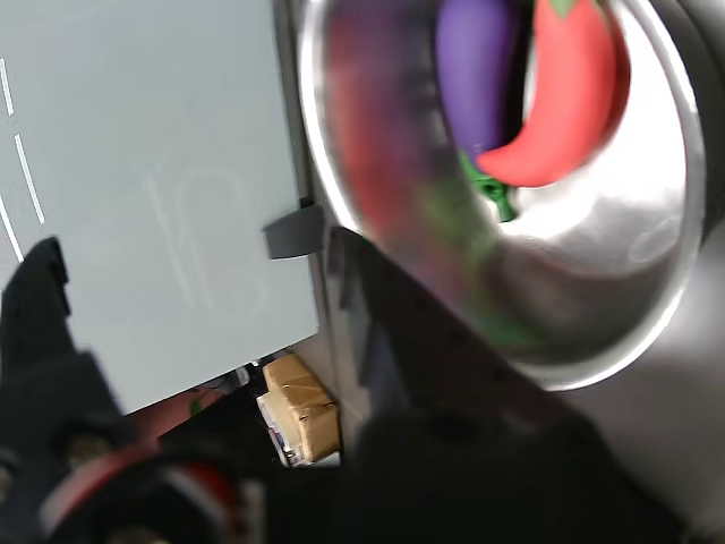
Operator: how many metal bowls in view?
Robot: There is one metal bowl.
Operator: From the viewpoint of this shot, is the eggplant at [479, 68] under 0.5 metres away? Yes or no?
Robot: Yes
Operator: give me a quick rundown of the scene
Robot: A shiny metal bowl holding a toy-like red chilli and a purple eggplant sits at the upper right, with the dark gripper in front of it. On the left is a pale grey-white board with some white lines, and a brown cardboard box is visible near the bottom.
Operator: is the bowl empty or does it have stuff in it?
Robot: It has stuff in it.
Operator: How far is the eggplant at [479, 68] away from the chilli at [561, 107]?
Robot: ~0.053 metres
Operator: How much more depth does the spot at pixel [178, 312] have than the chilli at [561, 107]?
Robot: ~0.289 metres
